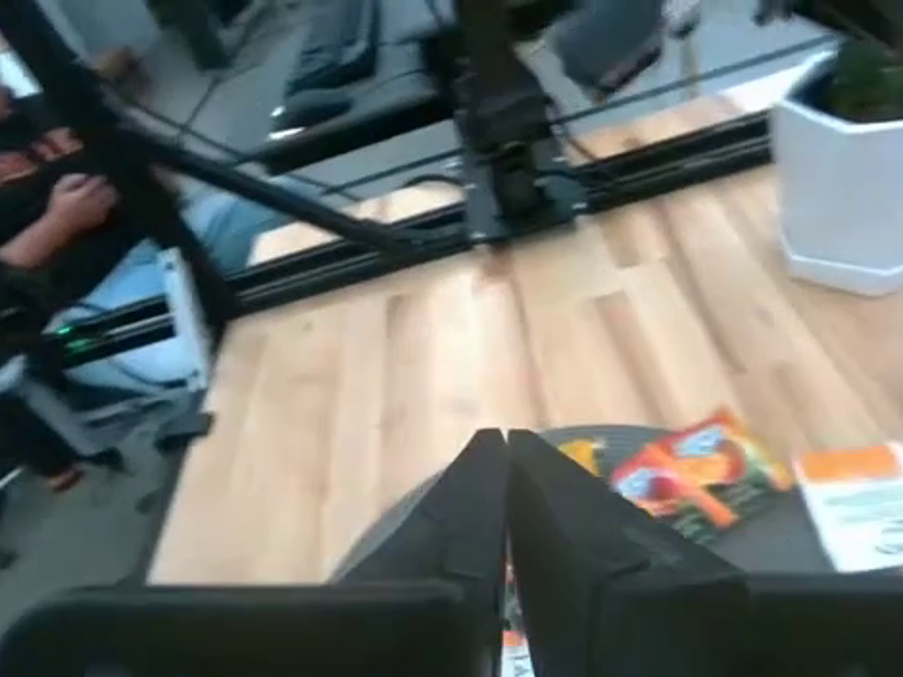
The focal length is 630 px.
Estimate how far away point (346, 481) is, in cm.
49.4
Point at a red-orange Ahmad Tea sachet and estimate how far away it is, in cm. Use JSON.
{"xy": [704, 479], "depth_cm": 39.7}
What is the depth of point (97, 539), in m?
1.617
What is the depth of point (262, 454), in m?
0.545
